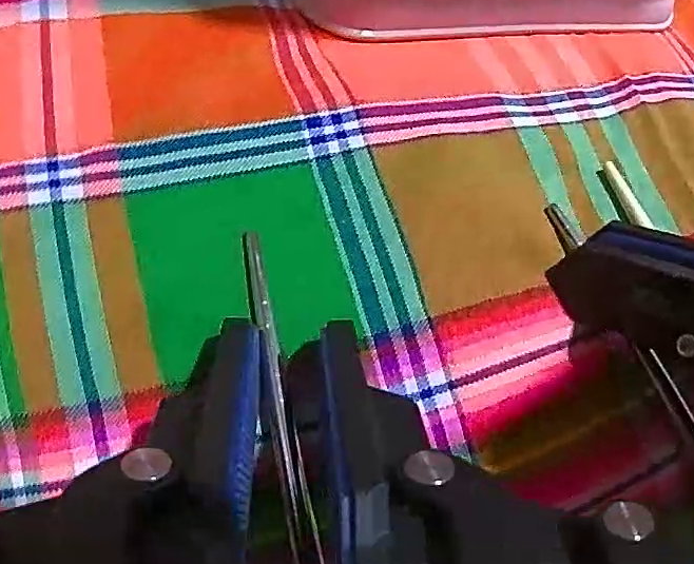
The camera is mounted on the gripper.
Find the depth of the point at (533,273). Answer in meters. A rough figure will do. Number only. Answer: 0.15
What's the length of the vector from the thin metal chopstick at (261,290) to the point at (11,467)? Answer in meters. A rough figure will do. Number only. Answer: 0.06
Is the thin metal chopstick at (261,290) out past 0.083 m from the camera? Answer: yes
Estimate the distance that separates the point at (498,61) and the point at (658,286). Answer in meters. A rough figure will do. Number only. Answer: 0.08
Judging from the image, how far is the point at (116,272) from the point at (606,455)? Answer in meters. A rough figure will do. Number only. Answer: 0.11
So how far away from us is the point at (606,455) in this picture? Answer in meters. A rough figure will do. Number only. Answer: 0.14
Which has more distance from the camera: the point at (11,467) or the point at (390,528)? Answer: point at (11,467)
